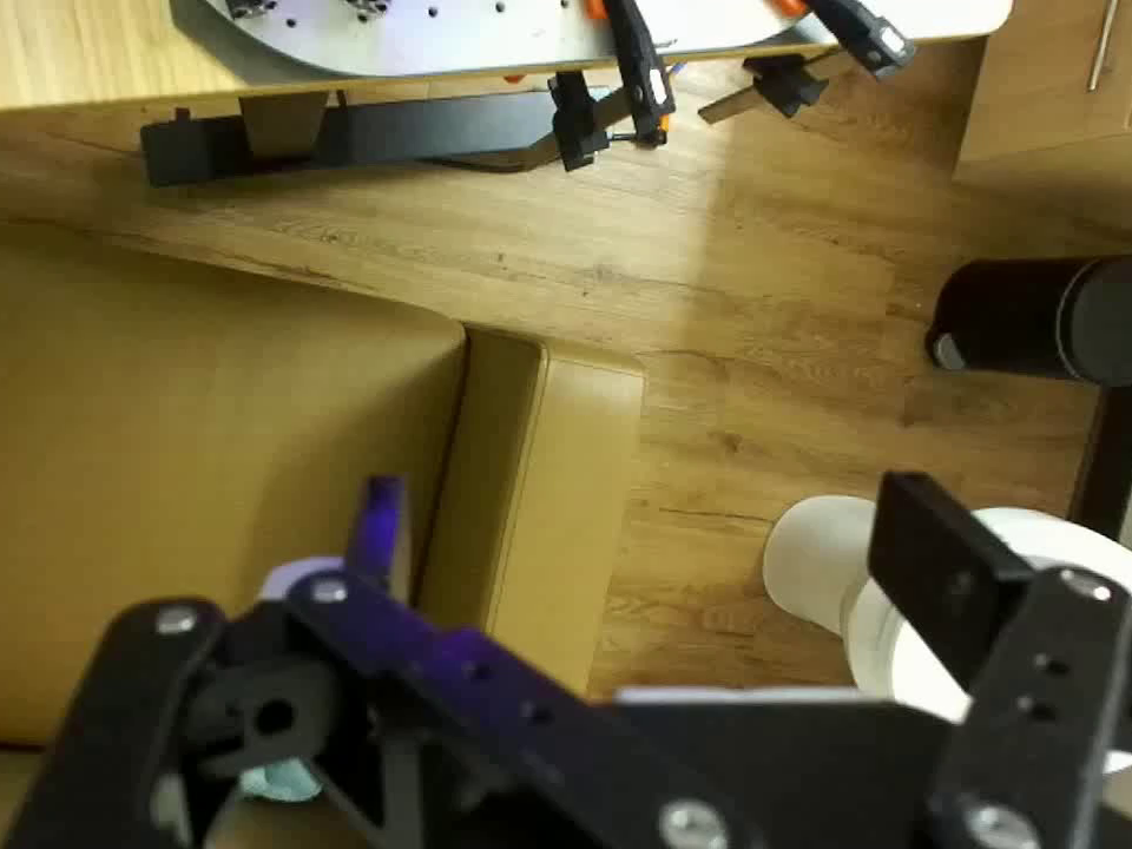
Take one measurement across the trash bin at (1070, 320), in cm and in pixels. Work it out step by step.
Physical span ≈ 18.7 cm
Edge pixels: (1050, 376), (1062, 259)
Span in pixels = √((1062 − 1050)² + (376 − 259)²) = 118 px
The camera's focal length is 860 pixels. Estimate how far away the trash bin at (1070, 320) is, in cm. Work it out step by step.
Depth = focal length × physical span / span in pixels = 860 × 18.7 / 118 = 136.3 cm
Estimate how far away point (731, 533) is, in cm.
157.4
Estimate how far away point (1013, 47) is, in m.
1.350
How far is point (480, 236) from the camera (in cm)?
139.2
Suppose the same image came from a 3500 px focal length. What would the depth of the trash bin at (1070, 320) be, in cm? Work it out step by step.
Depth = focal length × physical span / span in pixels = 3500 × 18.7 / 118 = 554.7 cm
